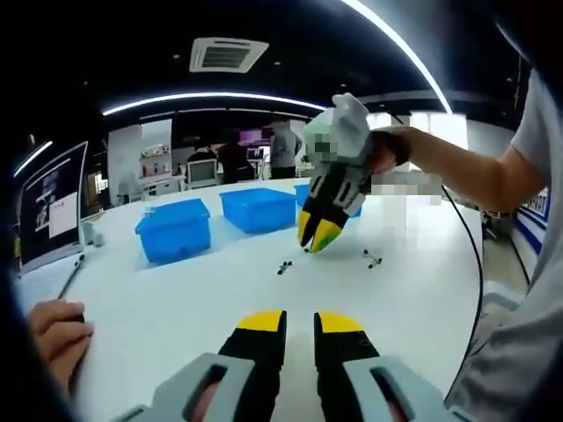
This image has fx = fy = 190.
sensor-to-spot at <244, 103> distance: 3.80 metres.
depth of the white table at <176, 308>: 0.14 metres.
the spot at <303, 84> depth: 2.90 metres.
